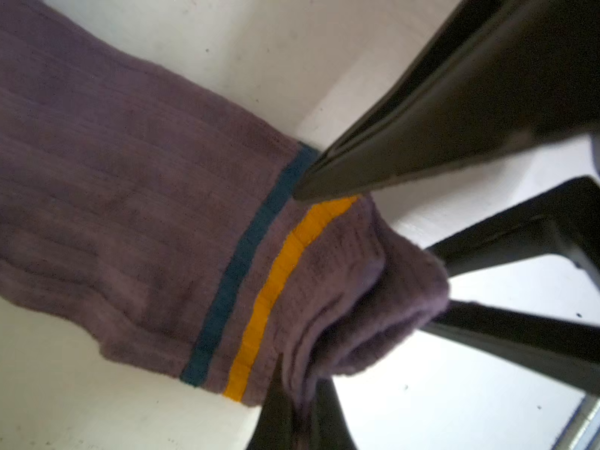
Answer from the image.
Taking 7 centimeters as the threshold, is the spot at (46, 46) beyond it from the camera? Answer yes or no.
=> yes
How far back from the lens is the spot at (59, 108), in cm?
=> Roughly 8.6 centimeters.
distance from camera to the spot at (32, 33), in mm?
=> It's 83 millimeters away.
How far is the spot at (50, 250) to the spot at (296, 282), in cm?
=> The distance is about 9.0 centimeters.
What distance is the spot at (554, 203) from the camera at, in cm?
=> Maybe 8.1 centimeters.
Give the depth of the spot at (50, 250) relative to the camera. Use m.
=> Roughly 0.091 meters from the viewpoint.
